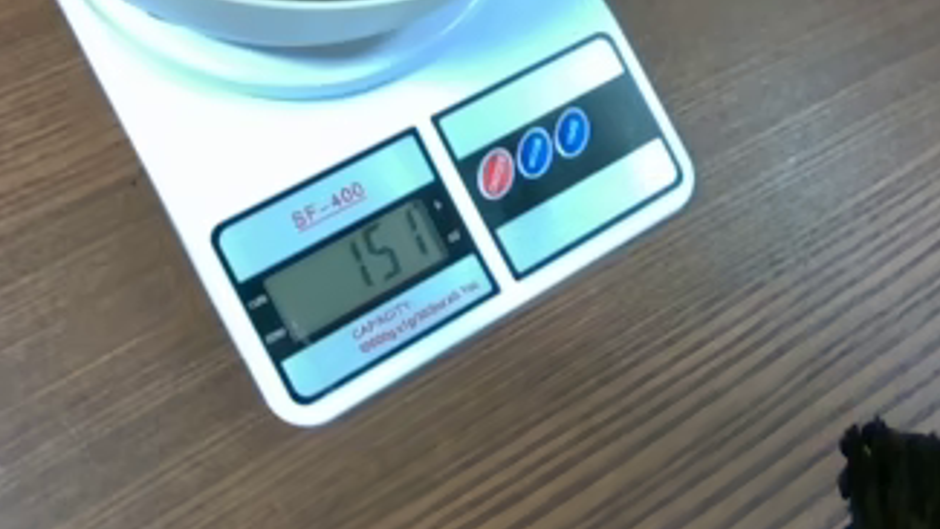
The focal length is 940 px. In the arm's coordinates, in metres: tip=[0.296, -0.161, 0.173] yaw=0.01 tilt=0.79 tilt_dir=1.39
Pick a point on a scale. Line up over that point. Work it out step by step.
Scale: at (588, 212)
Where the gripper would land: (311, 451)
Offset right in the image ~ 0.080 m
Offset up in the image ~ 0.071 m
Image right, in the arm's axes = (cos(yaw), sin(yaw)) = (cos(0.01), sin(0.01)) = (1.000, 0.010)
Image up, in the arm's axes = (-sin(yaw), cos(yaw)) = (-0.010, 1.000)
Move = offset right * image right + offset up * image up = 0.080 * (1.000, 0.010) + 0.071 * (-0.010, 1.000) = (0.079, 0.072) m
Target = tip + move = (0.296, -0.161) + (0.079, 0.072) = (0.375, -0.089) m
Length of the move = sqrt(0.079**2 + 0.072**2) = 0.107 m
Lined up already (within 0.02 m)? 0.107 >= 0.02, so no
